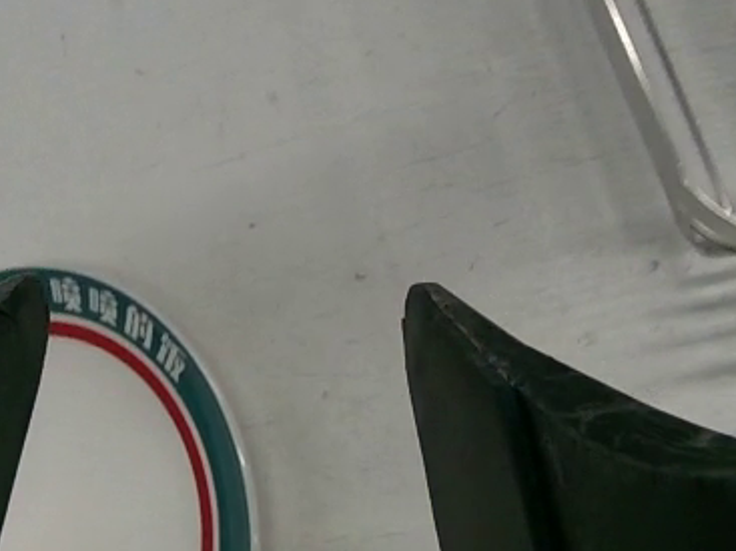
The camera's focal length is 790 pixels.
**Say whether pixel (x=496, y=189) is located less than 40 centimetres from the camera that shot this. Yes or no?**
yes

**Say whether pixel (x=388, y=529) is located less than 70 centimetres from the camera that shot this. Yes or no?**
yes

**Say whether pixel (x=245, y=235) is located less than 40 centimetres from the camera that shot this. Yes or no?**
yes

**Say whether pixel (x=414, y=303) is located less than 24 centimetres from the camera that shot this. Yes or no?**
yes

